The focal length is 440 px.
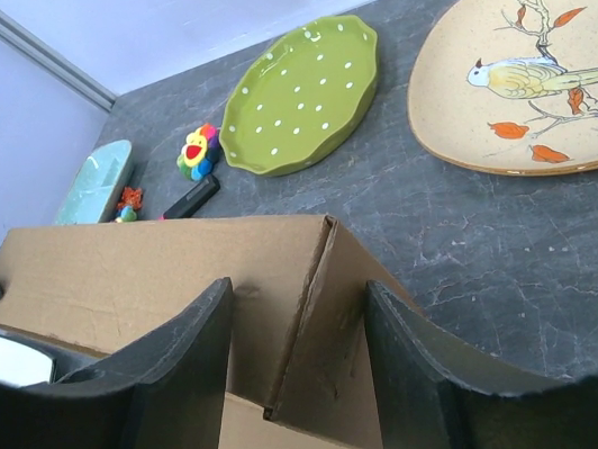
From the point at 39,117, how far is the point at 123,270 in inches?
27.76

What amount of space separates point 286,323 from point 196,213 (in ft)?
1.27

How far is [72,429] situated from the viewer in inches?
1.87

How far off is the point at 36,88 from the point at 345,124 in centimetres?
63.2

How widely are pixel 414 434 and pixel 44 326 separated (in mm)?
194

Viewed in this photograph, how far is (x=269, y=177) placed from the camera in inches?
17.61

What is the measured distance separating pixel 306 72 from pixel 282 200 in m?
0.15

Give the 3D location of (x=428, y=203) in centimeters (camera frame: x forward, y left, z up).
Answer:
(32.7, -9.7, 1.6)

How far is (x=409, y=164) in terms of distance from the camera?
13.87 inches

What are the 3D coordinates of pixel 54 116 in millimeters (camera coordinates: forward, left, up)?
(777, 430, 190)

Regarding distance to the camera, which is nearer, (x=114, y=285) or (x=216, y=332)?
(x=216, y=332)

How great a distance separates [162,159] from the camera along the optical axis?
595mm

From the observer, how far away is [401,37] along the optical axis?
42.4cm

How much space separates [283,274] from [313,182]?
0.914ft

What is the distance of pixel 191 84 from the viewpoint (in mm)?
645

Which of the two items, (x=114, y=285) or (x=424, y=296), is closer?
(x=114, y=285)

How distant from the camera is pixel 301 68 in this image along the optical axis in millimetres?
481

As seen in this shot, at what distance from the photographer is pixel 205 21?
608 millimetres

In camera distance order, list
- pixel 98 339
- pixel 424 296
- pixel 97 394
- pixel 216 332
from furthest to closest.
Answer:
pixel 424 296
pixel 98 339
pixel 216 332
pixel 97 394

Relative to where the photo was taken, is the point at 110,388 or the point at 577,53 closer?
the point at 110,388

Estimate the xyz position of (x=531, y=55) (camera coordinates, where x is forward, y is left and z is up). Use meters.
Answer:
(0.320, -0.171, 0.125)

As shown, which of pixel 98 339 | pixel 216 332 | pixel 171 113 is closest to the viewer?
pixel 216 332

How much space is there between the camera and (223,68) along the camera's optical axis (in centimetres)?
61.1
